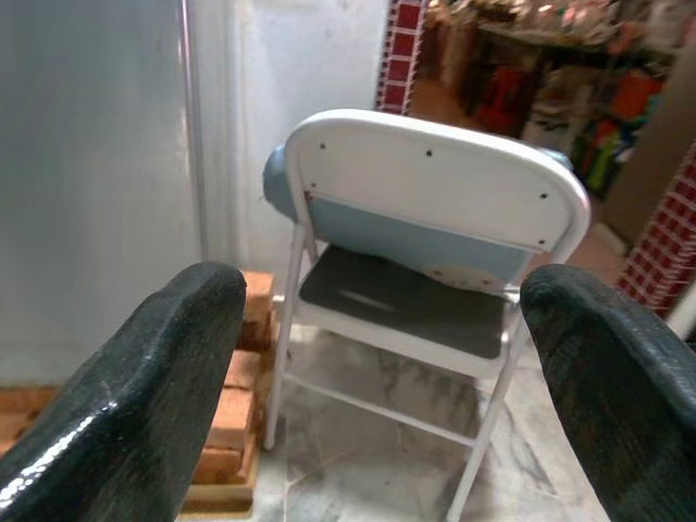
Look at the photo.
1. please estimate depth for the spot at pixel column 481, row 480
0.927m.
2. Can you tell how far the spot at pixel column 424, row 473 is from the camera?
0.925m.
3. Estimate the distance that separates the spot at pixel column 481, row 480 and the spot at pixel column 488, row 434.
0.251m.
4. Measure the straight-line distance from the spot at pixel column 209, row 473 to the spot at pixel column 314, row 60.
0.853m.
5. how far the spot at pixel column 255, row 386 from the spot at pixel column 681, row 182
1.166m.
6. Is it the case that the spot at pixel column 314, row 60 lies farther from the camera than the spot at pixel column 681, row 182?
Nope.
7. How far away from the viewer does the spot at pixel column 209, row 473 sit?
0.827m.
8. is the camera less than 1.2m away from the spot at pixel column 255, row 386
Yep.
